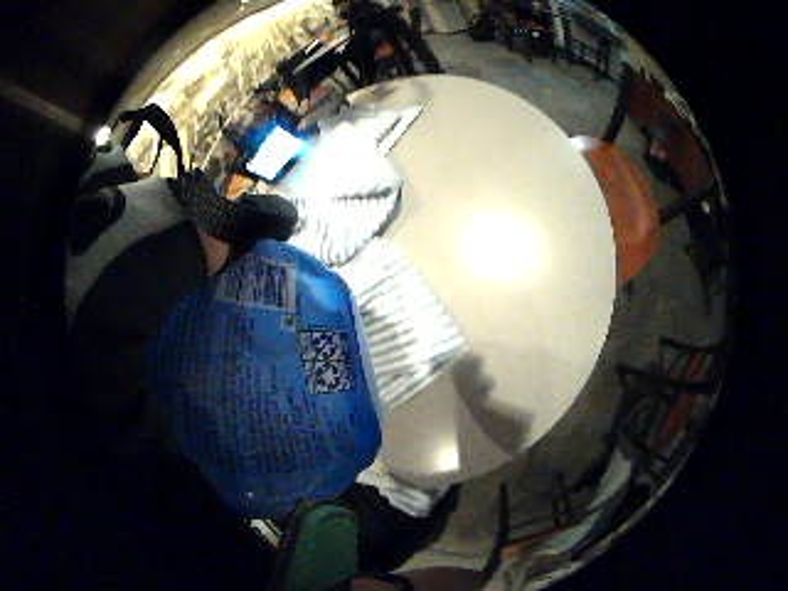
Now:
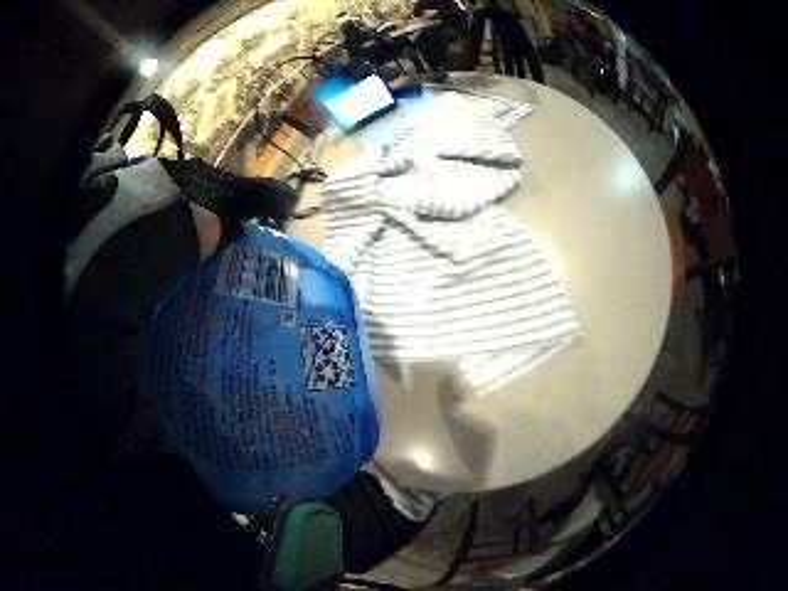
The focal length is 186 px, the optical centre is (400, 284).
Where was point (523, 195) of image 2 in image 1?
[404, 218]
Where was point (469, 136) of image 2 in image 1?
[353, 171]
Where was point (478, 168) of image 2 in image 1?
[362, 203]
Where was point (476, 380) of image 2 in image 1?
[388, 396]
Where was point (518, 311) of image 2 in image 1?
[406, 335]
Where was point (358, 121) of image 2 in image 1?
[276, 174]
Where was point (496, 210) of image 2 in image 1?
[376, 244]
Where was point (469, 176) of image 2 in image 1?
[353, 215]
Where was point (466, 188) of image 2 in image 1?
[350, 230]
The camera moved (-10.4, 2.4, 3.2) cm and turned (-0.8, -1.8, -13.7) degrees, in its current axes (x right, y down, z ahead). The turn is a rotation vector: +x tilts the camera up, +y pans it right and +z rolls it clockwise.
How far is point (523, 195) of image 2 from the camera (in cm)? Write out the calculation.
Same point in image 1: (404, 218)
Lens distortion: too large to triangulate
Depth by eye ≈ 16.3 cm
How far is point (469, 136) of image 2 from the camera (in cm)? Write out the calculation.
Same point in image 1: (353, 171)
Lens distortion: too large to triangulate
Depth by eye ≈ 18.1 cm
